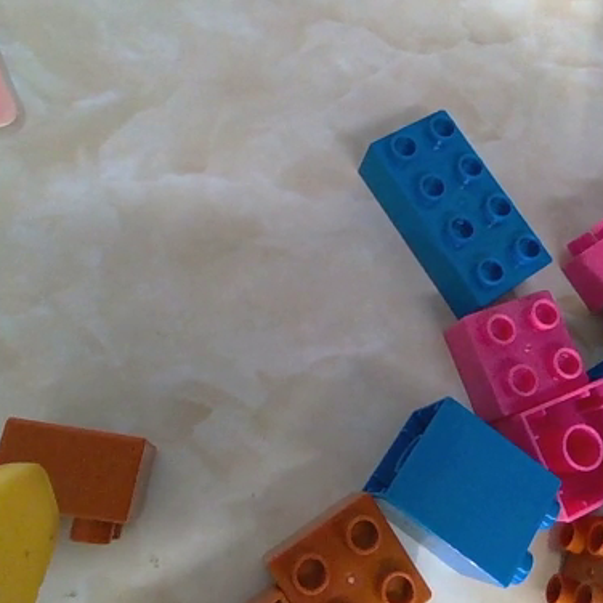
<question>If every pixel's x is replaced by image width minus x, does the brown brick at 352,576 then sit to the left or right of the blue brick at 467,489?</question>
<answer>right</answer>
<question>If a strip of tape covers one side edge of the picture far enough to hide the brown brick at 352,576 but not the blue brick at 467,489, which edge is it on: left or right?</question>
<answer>left</answer>
